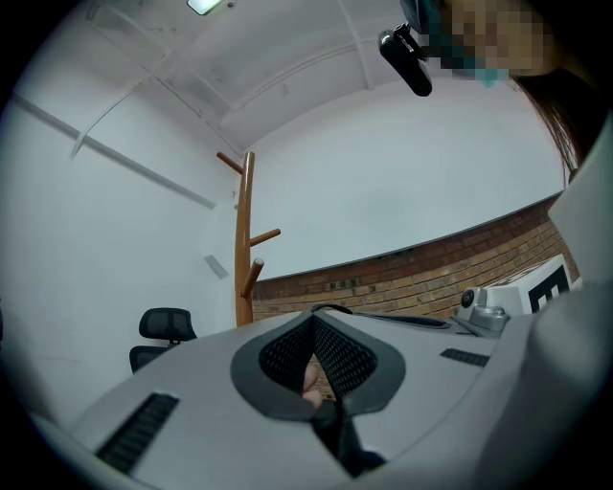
Tell me how far into the scene the rack at (246, 240) sits, measured from the camera. Give it in centimetres. No need to be exact. roughly 29 centimeters
Tell me if the point at (333, 144) is beyond 44 centimeters from the camera. yes
Work out which of the point at (397, 133) and the point at (195, 211) is closer to the camera. the point at (397, 133)
Check whether the point at (331, 129) lies at a greater depth than the point at (229, 153). no
